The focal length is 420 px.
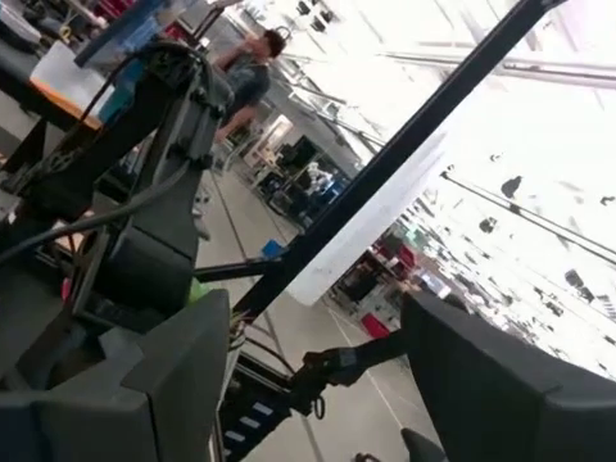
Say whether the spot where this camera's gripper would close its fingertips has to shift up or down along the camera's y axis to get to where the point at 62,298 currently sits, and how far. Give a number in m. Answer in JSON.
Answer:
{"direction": "down", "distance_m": 0.078}

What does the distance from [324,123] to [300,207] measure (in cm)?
109.9

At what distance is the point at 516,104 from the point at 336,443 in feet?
11.744

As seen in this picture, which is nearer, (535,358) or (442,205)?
(535,358)

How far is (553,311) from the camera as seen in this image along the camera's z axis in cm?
391.0

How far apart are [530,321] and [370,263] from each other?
1.983 meters

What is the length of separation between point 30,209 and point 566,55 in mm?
3889

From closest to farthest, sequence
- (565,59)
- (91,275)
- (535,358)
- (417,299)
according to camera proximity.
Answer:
(535,358) → (417,299) → (91,275) → (565,59)

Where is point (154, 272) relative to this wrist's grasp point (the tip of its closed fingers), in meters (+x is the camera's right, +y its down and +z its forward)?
(-0.108, 0.008, 0.168)

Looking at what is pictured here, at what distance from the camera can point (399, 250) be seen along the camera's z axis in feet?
17.537

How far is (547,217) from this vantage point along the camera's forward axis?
412.5 centimetres

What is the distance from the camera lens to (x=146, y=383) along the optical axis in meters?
0.059

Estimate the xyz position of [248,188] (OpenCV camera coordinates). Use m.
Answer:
(-0.802, -0.572, 5.507)

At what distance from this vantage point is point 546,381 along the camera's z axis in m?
0.063

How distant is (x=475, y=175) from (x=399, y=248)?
1232mm

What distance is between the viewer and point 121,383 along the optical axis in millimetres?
59

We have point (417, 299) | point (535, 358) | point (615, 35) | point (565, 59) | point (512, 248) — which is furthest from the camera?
point (512, 248)

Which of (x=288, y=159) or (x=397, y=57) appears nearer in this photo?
(x=397, y=57)

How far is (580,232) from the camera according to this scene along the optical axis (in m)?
3.893

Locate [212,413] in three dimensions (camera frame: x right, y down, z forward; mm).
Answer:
(-21, 40, 88)

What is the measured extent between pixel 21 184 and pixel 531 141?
4613 millimetres

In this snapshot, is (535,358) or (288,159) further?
(288,159)

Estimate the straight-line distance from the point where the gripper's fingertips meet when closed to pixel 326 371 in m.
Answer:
0.800

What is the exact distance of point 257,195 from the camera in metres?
5.528

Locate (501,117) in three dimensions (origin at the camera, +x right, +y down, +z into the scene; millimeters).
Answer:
(2005, -1185, 4469)

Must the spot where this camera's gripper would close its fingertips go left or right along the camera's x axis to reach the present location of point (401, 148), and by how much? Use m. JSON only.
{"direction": "right", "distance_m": 0.148}

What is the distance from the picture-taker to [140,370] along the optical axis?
0.062m
